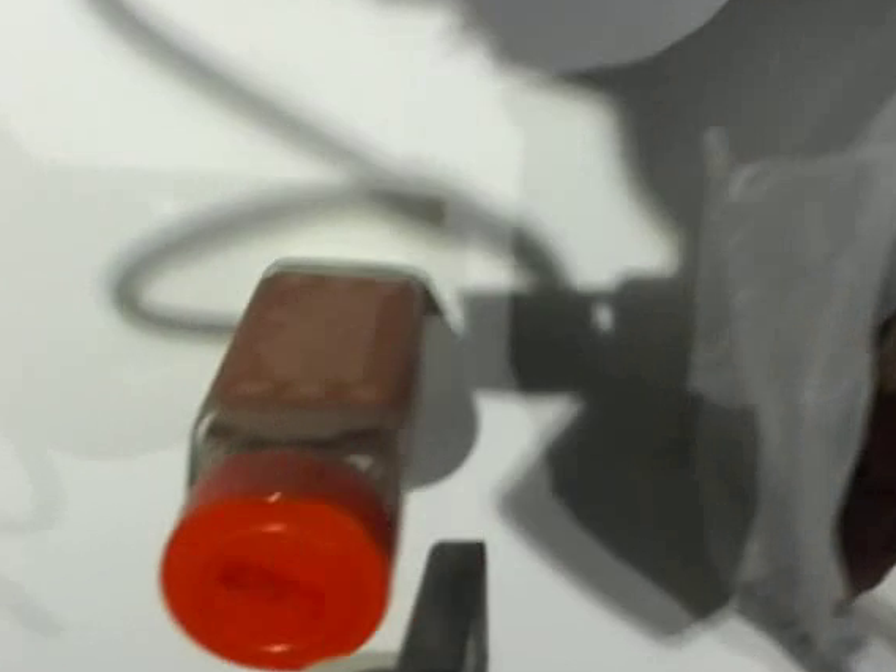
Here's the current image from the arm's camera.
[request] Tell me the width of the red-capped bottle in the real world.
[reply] 43mm
